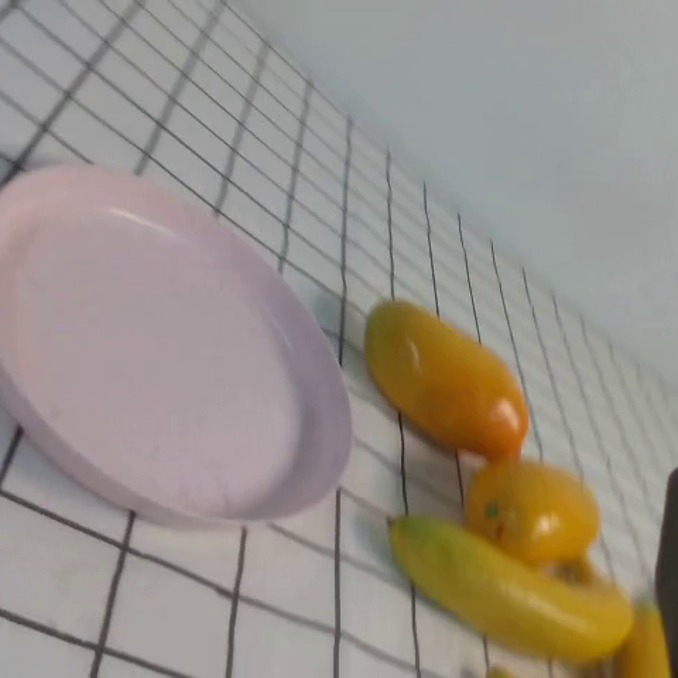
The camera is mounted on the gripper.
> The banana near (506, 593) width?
Roughly 1.5 inches
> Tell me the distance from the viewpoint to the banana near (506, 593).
Roughly 15.4 inches
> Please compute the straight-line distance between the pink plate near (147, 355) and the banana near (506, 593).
Roughly 7.6 inches
